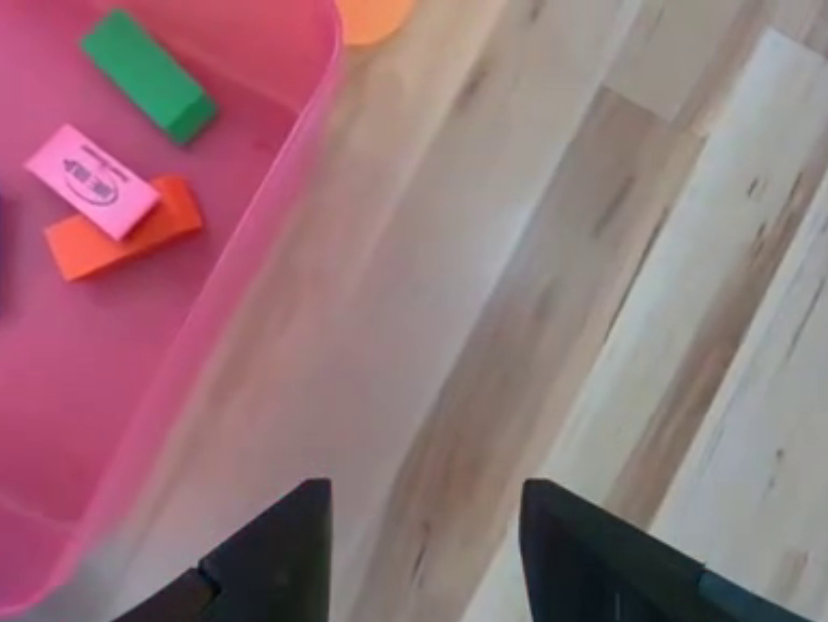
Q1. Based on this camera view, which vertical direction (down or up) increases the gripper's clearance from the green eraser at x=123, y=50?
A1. down

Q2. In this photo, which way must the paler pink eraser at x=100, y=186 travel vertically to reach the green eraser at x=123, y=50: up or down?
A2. up

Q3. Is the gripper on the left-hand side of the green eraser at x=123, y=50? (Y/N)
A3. N

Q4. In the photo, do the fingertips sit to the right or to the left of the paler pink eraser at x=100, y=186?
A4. right

